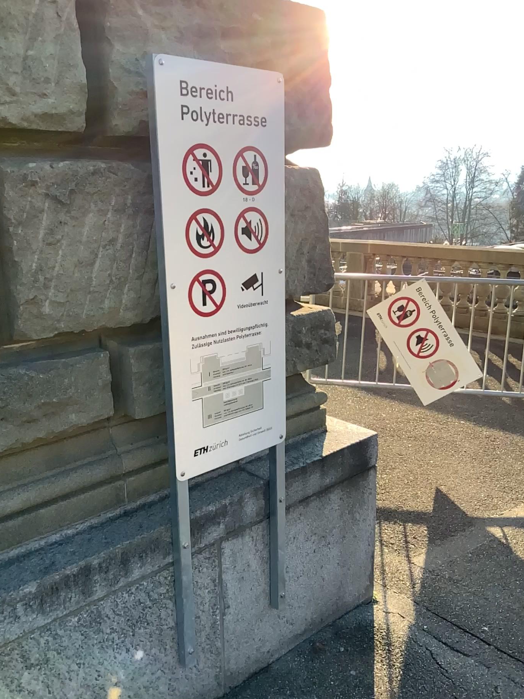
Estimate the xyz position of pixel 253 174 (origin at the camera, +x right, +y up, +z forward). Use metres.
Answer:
(-0.02, 0.49, 1.70)

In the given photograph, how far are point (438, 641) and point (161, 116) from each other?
2.07 m

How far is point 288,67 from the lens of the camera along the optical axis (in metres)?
1.95

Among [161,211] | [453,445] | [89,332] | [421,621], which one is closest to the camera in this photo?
[161,211]

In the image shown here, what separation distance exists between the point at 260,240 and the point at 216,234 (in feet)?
0.58

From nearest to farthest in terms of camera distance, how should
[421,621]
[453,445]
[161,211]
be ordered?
[161,211] → [421,621] → [453,445]

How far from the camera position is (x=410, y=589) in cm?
262

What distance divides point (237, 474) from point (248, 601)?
0.45m

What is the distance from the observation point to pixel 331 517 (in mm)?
2261

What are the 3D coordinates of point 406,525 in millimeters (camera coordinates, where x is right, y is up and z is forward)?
(743, -905, 3171)

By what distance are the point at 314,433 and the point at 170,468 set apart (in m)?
0.76

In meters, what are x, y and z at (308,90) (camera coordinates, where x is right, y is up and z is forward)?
(0.16, 0.87, 2.03)

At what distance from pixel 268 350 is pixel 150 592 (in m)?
0.79

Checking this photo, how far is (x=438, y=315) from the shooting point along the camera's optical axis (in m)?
4.35

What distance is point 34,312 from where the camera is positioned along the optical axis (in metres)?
1.54

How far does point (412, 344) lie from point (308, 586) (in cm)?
249

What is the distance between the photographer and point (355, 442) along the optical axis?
2.34m

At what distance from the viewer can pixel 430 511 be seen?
10.9ft

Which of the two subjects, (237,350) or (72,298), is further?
(237,350)

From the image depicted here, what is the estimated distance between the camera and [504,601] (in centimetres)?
257

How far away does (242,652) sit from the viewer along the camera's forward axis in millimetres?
2071

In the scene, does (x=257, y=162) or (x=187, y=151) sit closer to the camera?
(x=187, y=151)

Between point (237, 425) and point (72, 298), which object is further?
point (237, 425)
